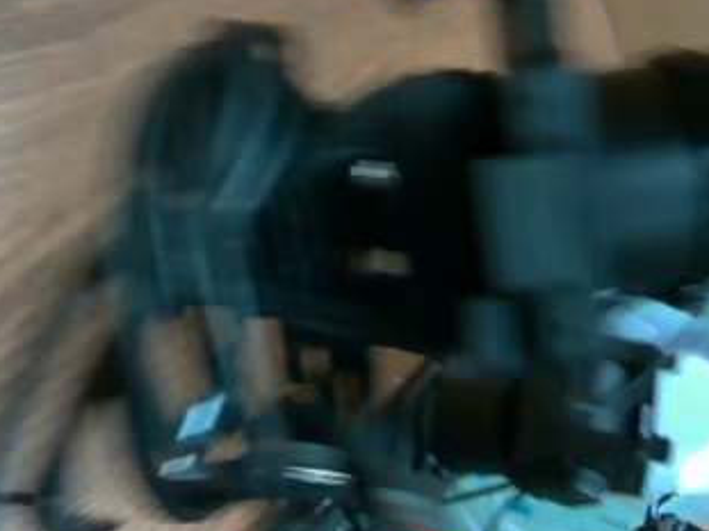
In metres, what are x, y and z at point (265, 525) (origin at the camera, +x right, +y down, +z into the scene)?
(-0.050, 0.145, 0.408)

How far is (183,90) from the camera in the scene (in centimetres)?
14.1

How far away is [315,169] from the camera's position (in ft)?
0.536

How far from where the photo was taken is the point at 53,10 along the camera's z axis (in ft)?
1.180

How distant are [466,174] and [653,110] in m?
0.044

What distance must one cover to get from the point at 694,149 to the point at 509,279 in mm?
54

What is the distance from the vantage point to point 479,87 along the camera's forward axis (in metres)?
0.161

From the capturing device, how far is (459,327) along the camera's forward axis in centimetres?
16.1

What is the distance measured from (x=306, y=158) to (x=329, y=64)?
0.356 meters

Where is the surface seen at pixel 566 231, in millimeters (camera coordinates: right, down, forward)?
(40, -6, 143)

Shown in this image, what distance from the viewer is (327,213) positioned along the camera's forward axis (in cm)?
16.7

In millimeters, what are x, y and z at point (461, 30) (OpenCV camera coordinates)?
(88, -195, 625)

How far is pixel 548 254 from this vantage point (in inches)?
5.67

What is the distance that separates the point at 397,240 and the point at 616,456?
0.829ft

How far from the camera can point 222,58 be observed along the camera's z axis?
0.464ft

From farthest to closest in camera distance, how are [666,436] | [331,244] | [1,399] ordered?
[666,436] > [1,399] > [331,244]

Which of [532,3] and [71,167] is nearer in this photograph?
[532,3]

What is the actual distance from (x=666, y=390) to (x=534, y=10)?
278mm

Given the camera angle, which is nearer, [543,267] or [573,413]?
[543,267]

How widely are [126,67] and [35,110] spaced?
5.9 centimetres

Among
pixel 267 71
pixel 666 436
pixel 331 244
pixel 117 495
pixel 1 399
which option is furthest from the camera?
pixel 666 436

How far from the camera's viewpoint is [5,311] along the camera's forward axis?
1.057 ft

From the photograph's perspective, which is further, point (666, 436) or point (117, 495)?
point (666, 436)
